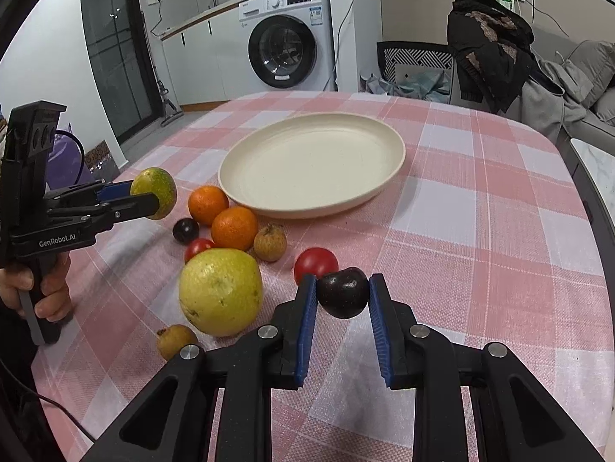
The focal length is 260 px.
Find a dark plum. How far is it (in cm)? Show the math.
Position in the image: (343, 292)
Edge pixels: (337, 271), (351, 318)
Apparent size = sqrt((351 - 337)**2 + (318 - 271)**2) = 49 px
Real size ~ 2.2 cm
Depth = focal length * real size / apparent size = 260 * 2.2 / 49 = 11.7 cm
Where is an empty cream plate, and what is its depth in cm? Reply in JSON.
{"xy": [262, 164], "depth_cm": 29.4}
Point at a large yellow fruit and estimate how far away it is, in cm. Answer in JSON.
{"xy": [220, 297], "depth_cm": 11.4}
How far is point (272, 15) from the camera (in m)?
1.09
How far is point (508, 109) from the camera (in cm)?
78.4
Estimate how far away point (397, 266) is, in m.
0.18
